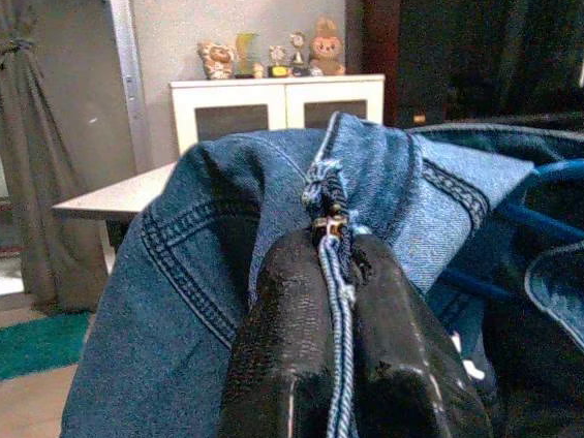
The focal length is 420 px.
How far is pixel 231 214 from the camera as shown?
13.6 centimetres

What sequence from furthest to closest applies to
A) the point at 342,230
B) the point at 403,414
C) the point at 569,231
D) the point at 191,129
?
the point at 191,129 > the point at 569,231 > the point at 342,230 > the point at 403,414

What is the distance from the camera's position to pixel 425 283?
105mm

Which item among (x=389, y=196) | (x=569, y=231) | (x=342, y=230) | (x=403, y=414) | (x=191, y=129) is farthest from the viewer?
(x=191, y=129)

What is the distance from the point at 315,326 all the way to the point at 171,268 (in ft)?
0.27

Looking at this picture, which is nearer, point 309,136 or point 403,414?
point 403,414

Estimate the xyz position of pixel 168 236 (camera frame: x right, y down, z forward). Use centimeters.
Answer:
(-4.0, 0.6, 13.7)

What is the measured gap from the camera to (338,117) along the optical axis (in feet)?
0.41

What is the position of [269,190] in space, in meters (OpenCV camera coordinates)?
(-0.006, -0.008, 0.114)

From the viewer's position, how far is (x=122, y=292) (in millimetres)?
135

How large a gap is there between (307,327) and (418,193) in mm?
70

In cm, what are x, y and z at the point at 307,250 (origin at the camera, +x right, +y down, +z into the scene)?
(0.3, 0.6, 7.8)

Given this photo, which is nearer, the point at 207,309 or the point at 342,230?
the point at 342,230

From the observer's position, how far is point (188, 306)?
132 millimetres

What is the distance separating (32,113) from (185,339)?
1336 millimetres

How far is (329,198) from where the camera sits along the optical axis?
91mm

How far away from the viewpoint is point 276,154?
0.12 m

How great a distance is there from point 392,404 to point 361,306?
0.02 meters

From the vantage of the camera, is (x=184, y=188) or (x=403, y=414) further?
(x=184, y=188)

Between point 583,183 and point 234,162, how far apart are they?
0.480ft

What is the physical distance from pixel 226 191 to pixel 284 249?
0.06 metres

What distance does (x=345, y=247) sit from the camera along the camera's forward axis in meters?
0.08

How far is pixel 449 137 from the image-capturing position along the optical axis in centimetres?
18.5
